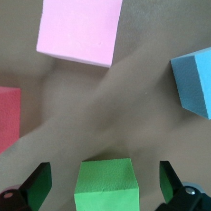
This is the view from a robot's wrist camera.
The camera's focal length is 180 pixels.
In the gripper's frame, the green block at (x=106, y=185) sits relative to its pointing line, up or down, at 0.025 m down.
